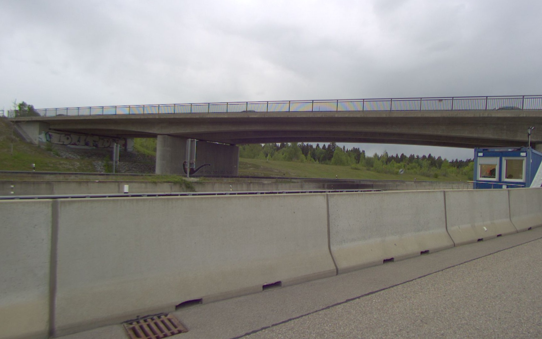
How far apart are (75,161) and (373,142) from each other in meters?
39.6

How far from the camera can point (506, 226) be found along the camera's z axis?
8.60 metres

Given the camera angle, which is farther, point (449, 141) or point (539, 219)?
point (449, 141)

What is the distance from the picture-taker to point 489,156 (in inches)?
677

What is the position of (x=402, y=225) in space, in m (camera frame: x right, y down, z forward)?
(2.48, 1.01, 6.15)

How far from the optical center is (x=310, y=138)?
150ft

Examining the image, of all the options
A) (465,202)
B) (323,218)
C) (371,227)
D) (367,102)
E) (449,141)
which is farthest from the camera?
(449,141)

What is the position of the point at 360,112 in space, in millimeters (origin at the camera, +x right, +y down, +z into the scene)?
(8429, -5153, 30930)

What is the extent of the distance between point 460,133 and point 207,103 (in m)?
26.3

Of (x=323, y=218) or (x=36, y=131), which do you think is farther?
(x=36, y=131)

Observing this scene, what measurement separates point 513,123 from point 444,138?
7.15 meters

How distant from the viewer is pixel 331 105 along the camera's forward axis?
3228cm

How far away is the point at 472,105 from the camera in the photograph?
27402 millimetres

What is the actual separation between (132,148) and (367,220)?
208 ft

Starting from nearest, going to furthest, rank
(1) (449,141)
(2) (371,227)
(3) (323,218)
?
(3) (323,218)
(2) (371,227)
(1) (449,141)

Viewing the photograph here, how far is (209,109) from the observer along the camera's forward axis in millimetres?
38258

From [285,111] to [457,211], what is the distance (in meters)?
27.9

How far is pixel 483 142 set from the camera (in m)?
33.0

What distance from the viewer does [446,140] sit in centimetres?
3430

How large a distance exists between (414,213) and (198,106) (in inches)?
1395

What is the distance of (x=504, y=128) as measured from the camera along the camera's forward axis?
1103 inches

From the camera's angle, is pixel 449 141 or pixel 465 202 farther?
pixel 449 141

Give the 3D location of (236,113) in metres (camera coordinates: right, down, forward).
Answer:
(-3.79, -5.90, 36.47)
